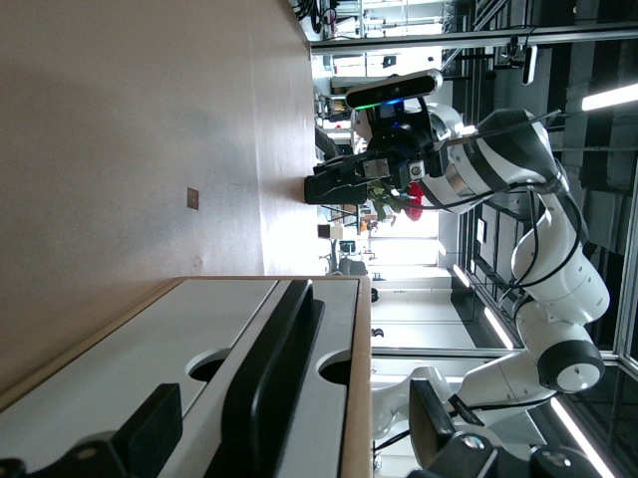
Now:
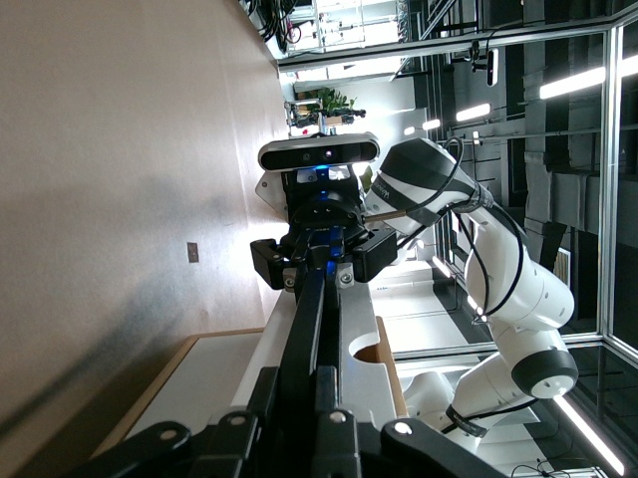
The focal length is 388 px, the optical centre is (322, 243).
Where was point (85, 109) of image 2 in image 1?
[89, 24]
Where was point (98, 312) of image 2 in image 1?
[81, 222]
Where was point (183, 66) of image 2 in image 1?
[204, 16]
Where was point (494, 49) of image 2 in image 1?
[534, 45]
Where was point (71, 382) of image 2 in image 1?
[43, 280]
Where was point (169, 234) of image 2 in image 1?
[169, 173]
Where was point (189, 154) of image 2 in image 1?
[200, 103]
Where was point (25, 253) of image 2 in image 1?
[7, 141]
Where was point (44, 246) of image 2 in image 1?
[29, 141]
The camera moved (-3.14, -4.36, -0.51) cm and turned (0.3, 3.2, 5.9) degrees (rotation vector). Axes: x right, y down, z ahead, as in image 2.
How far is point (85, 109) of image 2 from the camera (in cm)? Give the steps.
In image 1: (89, 24)
Lens distortion: small
With the camera's turn undone = (89, 24) rotated by (-0.3, -3.2, -5.9) degrees = (37, 46)
Shift in y = 46 − 109 = -63 px
Pixels from centre = 46 − 243 = -197 px
Depth = (focal length × move down − pixels from centre × move ahead) ÷ shift = (388 × (-4.36) − (-197) × (-0.51)) ÷ (-63) = (-1691.68 − 100.47) ÷ (-63) = -1792.15 ÷ (-63) = 28.4 cm
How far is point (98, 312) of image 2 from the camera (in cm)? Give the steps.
In image 1: (81, 222)
Lens distortion: small
With the camera's turn undone = (81, 222) rotated by (-0.3, -3.2, -5.9) degrees = (49, 250)
Shift in y = 250 − 312 = -62 px
Pixels from centre = 250 − 243 = 7 px
Depth = (focal length × move down − pixels from centre × move ahead) ÷ shift = (388 × (-4.36) − 7 × (-0.51)) ÷ (-62) = (-1691.68 − (-3.57)) ÷ (-62) = -1688.11 ÷ (-62) = 27.2 cm
